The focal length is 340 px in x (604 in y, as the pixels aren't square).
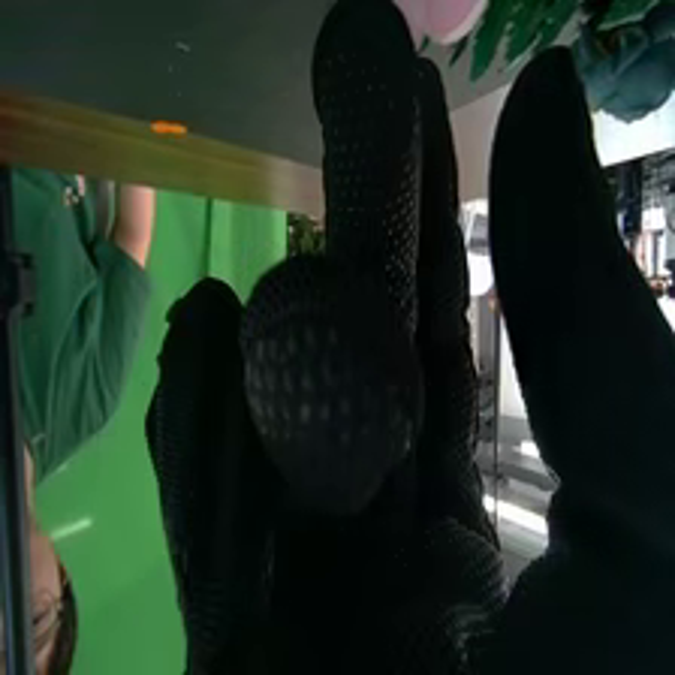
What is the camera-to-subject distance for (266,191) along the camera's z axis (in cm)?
39.6

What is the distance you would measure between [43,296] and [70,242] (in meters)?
0.082

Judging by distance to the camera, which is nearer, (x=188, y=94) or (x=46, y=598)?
(x=188, y=94)

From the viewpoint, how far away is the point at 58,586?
626 mm

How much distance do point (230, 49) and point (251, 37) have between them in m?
0.013

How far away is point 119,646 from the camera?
106.7 cm

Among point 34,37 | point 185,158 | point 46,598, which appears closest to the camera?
point 34,37

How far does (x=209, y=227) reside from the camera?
4.363 feet

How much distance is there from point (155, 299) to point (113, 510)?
0.396 meters

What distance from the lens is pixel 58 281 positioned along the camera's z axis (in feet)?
2.163

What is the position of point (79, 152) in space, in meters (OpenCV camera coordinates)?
(-0.184, -0.073, 0.237)

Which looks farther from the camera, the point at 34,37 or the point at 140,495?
the point at 140,495

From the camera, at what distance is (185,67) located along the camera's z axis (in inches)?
7.11

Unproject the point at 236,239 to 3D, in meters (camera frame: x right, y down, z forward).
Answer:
(-0.438, -0.226, 1.426)

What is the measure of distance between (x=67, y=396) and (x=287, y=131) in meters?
0.703

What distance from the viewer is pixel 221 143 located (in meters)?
0.269

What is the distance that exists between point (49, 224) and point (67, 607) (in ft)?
1.338

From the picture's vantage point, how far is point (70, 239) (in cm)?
68.3

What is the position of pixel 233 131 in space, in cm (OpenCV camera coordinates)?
(-8.1, -8.7, 25.6)

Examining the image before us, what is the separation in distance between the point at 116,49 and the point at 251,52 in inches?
2.48

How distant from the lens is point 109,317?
0.767m

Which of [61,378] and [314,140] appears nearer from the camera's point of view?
[314,140]

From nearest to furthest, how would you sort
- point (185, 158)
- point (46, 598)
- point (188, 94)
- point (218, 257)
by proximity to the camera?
1. point (188, 94)
2. point (185, 158)
3. point (46, 598)
4. point (218, 257)
